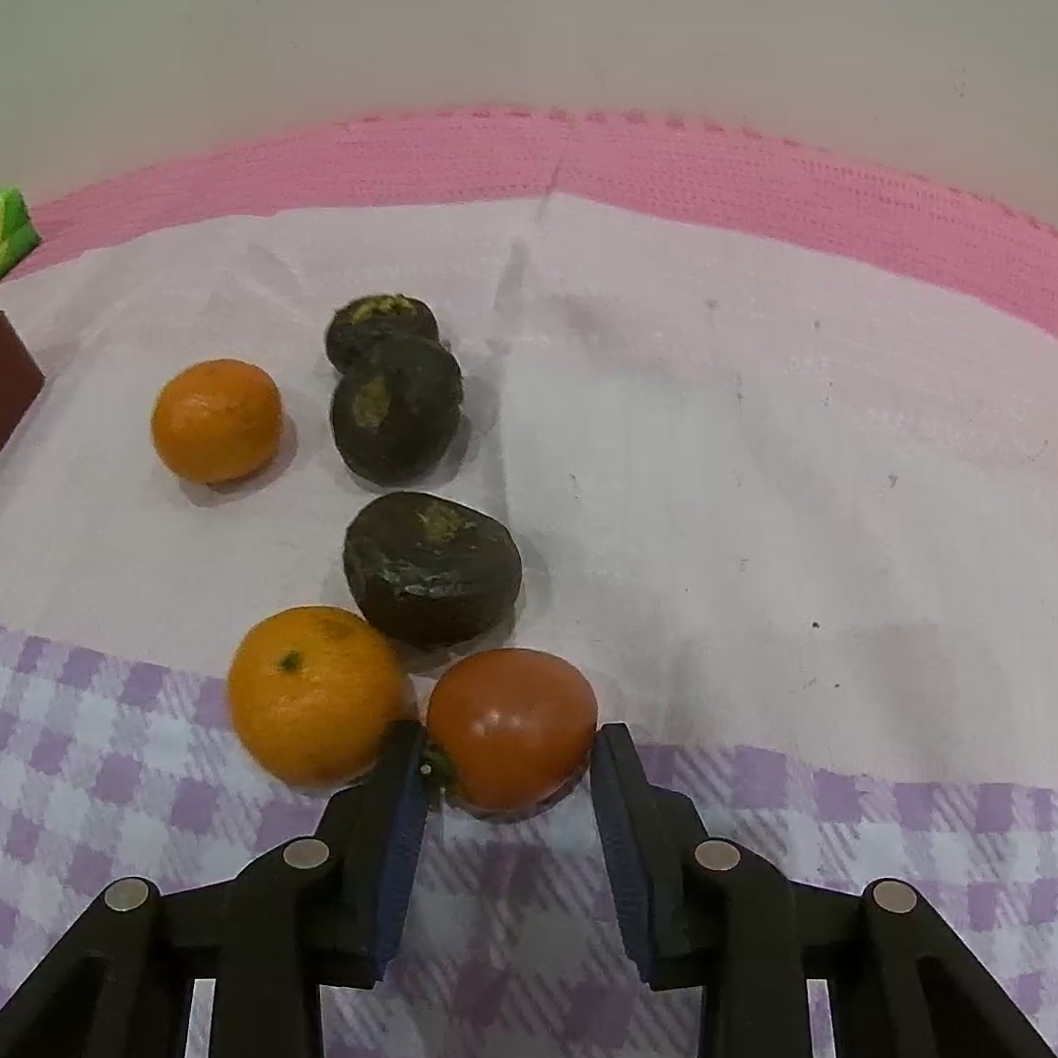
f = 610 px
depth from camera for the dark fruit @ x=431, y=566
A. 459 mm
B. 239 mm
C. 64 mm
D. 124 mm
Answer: D
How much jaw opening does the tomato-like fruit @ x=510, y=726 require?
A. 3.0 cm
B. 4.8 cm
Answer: A
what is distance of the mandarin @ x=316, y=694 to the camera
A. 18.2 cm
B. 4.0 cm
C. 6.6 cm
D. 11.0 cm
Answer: D
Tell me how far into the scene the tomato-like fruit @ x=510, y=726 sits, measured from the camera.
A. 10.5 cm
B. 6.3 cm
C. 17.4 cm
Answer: A
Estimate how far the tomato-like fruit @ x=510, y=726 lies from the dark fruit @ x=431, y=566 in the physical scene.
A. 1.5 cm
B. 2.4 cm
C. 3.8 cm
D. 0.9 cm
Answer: C
